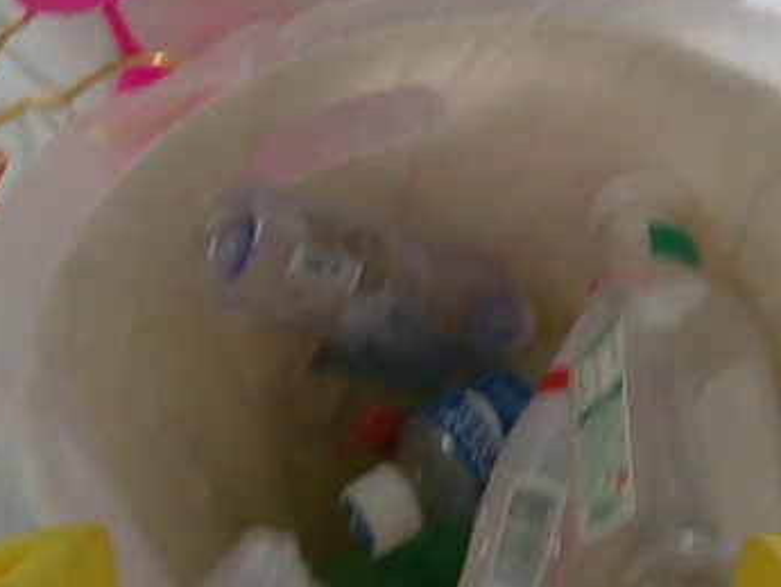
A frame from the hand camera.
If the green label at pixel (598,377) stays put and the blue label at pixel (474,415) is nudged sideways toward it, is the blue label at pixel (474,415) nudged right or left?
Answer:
Right
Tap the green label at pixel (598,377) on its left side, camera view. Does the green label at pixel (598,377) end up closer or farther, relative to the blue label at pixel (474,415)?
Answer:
Farther
